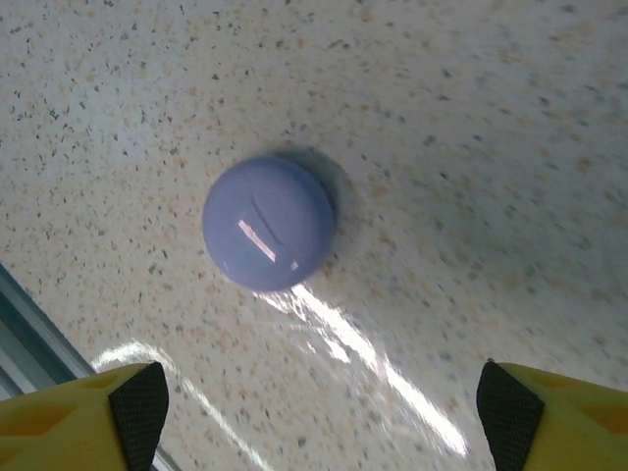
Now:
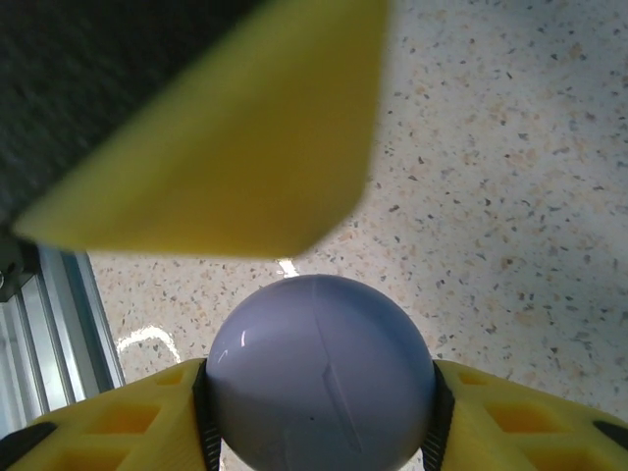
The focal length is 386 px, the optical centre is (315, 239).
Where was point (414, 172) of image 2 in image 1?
[443, 90]
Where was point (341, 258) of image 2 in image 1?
[381, 218]
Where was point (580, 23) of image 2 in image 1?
out of view
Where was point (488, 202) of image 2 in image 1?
[544, 101]
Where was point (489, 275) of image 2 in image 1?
[566, 184]
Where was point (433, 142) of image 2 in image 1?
[456, 47]
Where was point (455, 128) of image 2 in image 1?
[480, 21]
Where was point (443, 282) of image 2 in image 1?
[513, 208]
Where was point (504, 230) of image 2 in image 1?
[572, 127]
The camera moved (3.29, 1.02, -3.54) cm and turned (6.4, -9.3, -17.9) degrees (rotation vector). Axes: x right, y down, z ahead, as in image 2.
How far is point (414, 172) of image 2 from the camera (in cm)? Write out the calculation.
Same point in image 1: (443, 90)
Lens distortion: small
Corrected for the turn = (443, 90) rotated by (-6.4, 9.3, 17.9) degrees = (547, 185)
Parallax in x = 547 - 414 = 133 px
Pixels from centre = 547 - 315 = 232 px
Depth = (focal length * move right - pixels from centre * move ahead) / parallax = (386 * 3.29 - 232 * (-3.54)) / 133 = (1269.94 - (-821.28)) / 133 = 2091.22 / 133 = 15.7 cm
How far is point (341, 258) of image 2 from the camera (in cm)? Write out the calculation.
Same point in image 1: (381, 218)
Lens distortion: small
Corrected for the turn = (381, 218) rotated by (-6.4, 9.3, 17.9) degrees = (444, 293)
Parallax in x = 444 - 341 = 103 px
Pixels from centre = 444 - 315 = 129 px
Depth = (focal length * move right - pixels from centre * move ahead) / parallax = (386 * 3.29 - 129 * (-3.54)) / 103 = (1269.94 - (-456.66)) / 103 = 1726.6 / 103 = 16.8 cm
